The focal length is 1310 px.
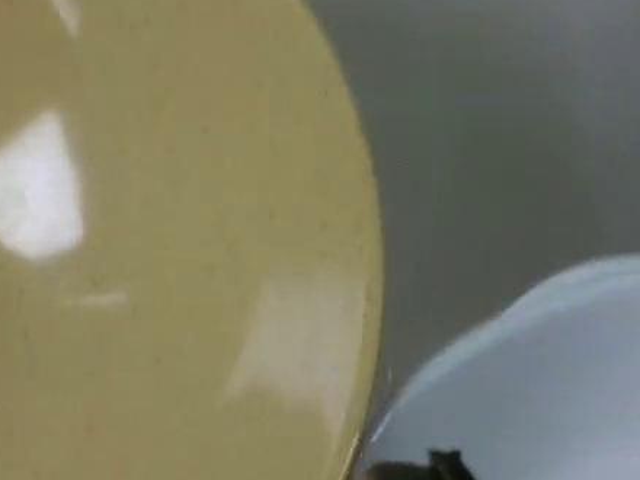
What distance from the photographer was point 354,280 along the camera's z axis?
10.01 inches

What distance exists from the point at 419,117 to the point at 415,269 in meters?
0.053

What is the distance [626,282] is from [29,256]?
0.140 m

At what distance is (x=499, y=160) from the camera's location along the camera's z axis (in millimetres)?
415

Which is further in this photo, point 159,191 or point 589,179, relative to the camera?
point 589,179

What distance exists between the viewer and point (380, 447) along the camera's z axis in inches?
10.10

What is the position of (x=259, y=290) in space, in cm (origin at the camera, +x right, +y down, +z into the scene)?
(-1.3, 1.1, 27.4)

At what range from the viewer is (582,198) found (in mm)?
411

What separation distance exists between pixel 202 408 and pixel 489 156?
6.79 inches

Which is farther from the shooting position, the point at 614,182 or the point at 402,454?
the point at 614,182

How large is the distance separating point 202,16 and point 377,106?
139mm

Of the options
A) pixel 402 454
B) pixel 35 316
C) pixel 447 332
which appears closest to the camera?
pixel 402 454

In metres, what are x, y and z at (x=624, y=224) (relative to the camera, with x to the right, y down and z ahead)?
(0.093, -0.005, 0.409)

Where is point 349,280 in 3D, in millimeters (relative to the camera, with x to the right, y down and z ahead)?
(6, 8, 255)

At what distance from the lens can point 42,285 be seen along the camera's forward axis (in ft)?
1.028

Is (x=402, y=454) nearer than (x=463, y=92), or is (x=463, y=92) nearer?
(x=402, y=454)

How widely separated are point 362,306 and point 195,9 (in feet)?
0.267

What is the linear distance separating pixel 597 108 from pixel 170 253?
182 millimetres

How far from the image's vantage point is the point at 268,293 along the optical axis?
27.2 centimetres

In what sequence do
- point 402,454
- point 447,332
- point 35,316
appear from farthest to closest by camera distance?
point 447,332 > point 35,316 > point 402,454

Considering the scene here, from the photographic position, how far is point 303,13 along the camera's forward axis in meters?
0.271

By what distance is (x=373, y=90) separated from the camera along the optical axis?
421 mm

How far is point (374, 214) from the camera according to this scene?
25.4 cm
